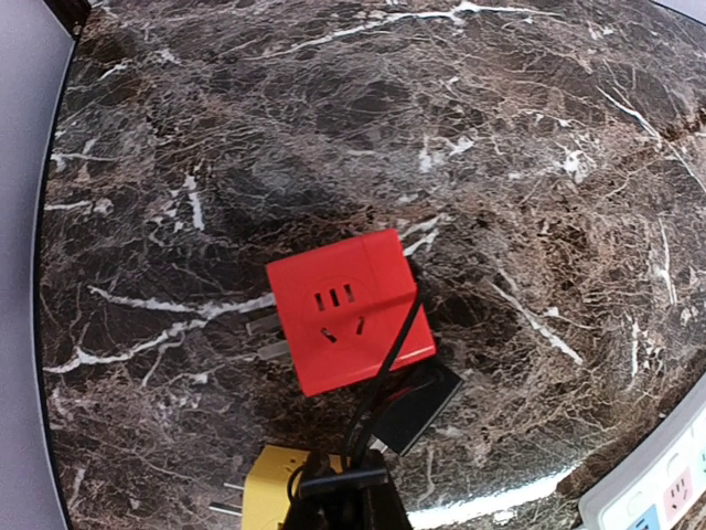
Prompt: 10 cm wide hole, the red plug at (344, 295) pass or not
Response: Yes

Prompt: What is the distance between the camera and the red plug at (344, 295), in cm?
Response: 15.7

